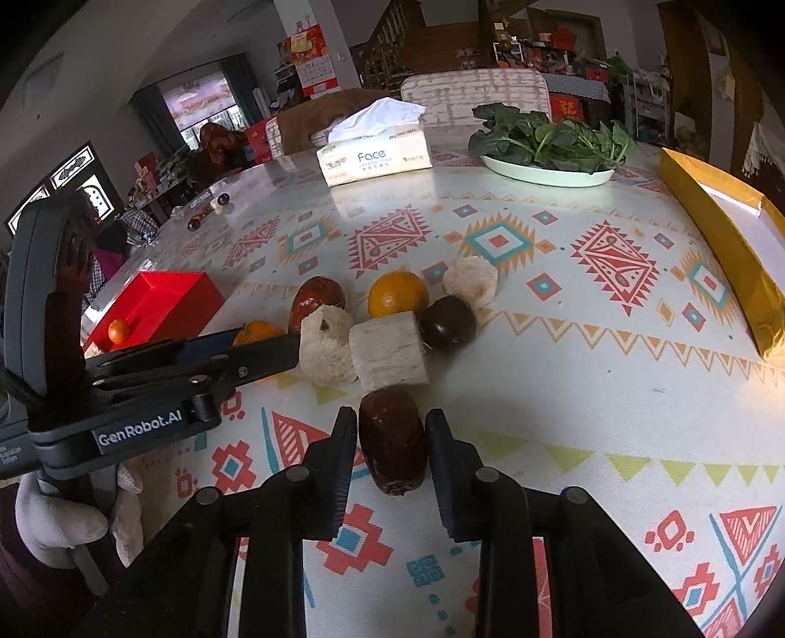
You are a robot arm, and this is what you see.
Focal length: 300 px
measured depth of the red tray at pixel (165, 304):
0.29 m
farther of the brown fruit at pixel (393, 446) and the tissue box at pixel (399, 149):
The tissue box
